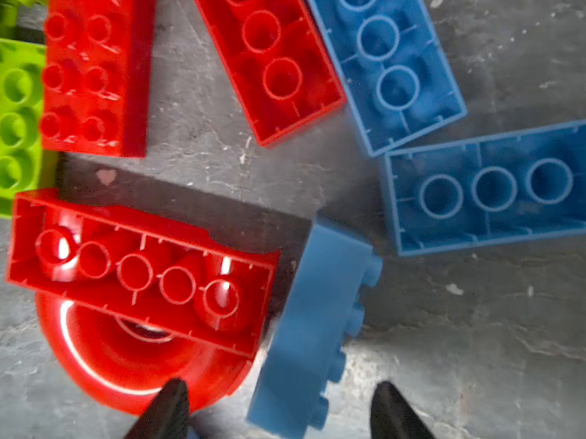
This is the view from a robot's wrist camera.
Once the picture is rotated 180 degrees, which would have the larger top-origin y pixel value, the binned blue brick at <341, 265> or the studs-up brick at <100, 22>?
A) the studs-up brick B) the binned blue brick
A
If a laser dot intended for the green brick at <9, 166> fell on the binned blue brick at <341, 265>, would the dot be off to the left or right of where it should be?
A) left B) right
B
If the green brick at <9, 166> were moved slightly leftward in the frame, would it get farther from the binned blue brick at <341, 265> in the image?
A) no B) yes
B
Discarding the one that sits higher in the picture, which of the green brick at <9, 166> or the studs-up brick at <100, 22> is kept?
A) the green brick B) the studs-up brick
A
